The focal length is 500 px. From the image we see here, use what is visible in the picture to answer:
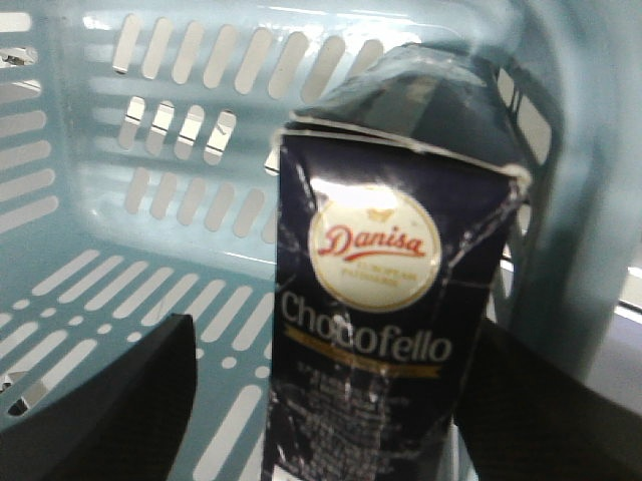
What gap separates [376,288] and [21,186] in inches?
10.04

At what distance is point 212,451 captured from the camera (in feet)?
0.661

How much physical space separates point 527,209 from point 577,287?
2.4cm

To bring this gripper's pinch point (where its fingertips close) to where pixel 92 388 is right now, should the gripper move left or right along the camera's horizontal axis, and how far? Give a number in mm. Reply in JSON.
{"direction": "left", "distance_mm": 38}

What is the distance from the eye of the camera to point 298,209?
8.3 cm

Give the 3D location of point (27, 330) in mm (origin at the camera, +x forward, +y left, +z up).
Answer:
(248, 146, -53)

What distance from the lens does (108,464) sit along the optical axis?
7.1 cm

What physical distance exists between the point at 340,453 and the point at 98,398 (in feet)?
0.157

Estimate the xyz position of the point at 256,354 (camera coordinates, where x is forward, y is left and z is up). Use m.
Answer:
(0.245, 0.032, -0.065)

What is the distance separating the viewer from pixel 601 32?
0.286ft

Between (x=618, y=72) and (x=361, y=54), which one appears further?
(x=361, y=54)

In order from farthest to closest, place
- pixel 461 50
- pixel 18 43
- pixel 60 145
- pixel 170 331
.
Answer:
pixel 60 145
pixel 18 43
pixel 461 50
pixel 170 331

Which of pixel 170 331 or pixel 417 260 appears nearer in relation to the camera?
pixel 417 260

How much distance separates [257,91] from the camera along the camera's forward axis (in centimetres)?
24.0

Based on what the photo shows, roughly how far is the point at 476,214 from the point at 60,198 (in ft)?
0.909

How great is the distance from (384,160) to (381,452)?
0.058 m

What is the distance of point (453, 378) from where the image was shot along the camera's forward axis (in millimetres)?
84

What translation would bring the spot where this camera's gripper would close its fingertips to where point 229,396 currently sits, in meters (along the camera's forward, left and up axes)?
(0.104, 0.042, -0.048)

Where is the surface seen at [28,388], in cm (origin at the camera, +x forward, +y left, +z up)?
(21.4, 12.6, -7.1)

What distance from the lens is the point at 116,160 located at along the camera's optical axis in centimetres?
28.5

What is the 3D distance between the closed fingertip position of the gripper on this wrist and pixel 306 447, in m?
0.024

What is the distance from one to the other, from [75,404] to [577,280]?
91 mm

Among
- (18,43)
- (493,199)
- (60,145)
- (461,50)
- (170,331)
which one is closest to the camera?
(493,199)

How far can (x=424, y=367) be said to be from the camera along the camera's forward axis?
87 millimetres

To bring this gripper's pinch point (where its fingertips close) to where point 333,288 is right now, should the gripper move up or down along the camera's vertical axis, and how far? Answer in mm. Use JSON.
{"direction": "up", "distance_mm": 19}

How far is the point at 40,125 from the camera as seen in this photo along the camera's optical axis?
0.270m

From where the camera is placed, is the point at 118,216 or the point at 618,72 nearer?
the point at 618,72
